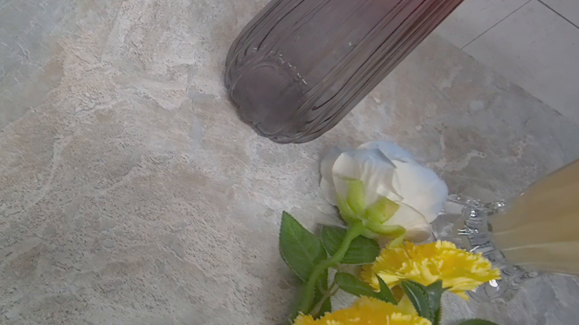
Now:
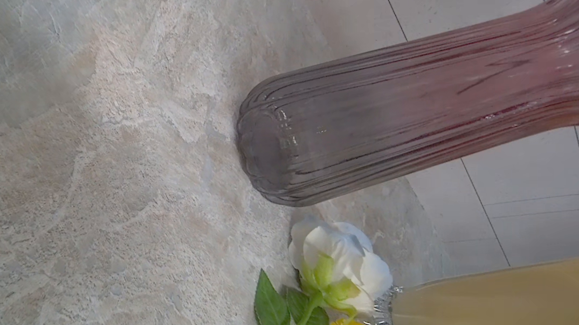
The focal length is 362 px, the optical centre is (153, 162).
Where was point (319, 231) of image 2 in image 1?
[343, 157]
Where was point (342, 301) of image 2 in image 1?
[385, 222]
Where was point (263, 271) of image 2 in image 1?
[286, 213]
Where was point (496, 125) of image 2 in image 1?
out of view
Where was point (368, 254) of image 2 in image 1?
[403, 165]
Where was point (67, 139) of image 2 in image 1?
[45, 131]
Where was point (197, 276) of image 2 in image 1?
[198, 225]
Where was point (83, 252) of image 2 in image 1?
[71, 216]
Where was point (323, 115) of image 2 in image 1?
[288, 36]
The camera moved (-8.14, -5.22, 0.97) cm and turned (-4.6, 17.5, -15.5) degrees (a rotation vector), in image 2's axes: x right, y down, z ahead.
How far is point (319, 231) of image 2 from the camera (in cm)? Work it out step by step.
Same point in image 1: (343, 157)
Lens distortion: small
Corrected for the turn = (343, 157) rotated by (4.6, -17.5, 15.5) degrees = (218, 162)
Parallax in x = 218 - 319 = -101 px
Pixels from centre = 218 - 153 = 65 px
Depth = (focal length * move right - pixels from centre * move ahead) / parallax = (362 * (-8.14) - 65 * 0.97) / (-101) = (-2946.68 - 63.05) / (-101) = -3009.73 / (-101) = 29.8 cm
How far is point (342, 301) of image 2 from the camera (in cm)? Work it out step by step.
Same point in image 1: (385, 222)
Lens distortion: small, but non-square pixels can throw off triangulation
Estimated depth ≈ 27.9 cm
